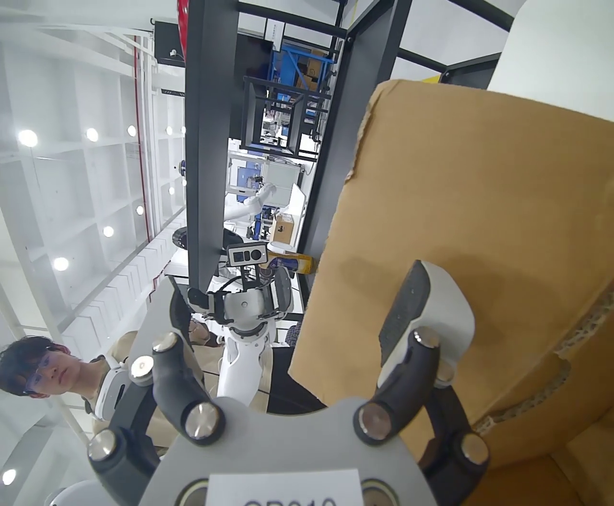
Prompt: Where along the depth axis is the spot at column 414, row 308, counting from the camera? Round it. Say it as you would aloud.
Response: eight centimetres

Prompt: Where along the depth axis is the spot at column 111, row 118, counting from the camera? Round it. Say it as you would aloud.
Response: three hundred seventy-eight centimetres

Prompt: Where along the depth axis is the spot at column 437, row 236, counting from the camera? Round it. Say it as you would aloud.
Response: eleven centimetres

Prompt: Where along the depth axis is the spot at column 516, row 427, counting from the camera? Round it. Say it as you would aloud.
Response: thirteen centimetres

